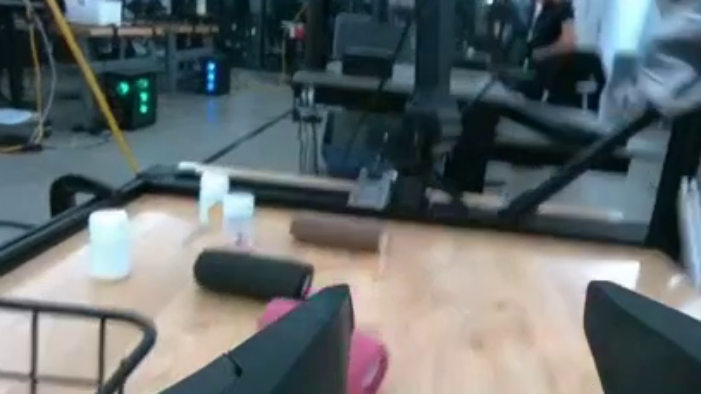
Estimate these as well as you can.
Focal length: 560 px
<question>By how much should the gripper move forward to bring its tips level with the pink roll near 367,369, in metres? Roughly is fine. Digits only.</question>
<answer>0.24</answer>
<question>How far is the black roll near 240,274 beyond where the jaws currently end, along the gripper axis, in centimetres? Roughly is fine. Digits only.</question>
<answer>36</answer>
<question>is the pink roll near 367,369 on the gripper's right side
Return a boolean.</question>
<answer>False</answer>
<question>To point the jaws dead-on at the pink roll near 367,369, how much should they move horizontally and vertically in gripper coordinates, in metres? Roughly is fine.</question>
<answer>left 0.05, down 0.19</answer>
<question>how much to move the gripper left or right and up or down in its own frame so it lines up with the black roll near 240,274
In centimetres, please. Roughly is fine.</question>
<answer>left 17, down 18</answer>
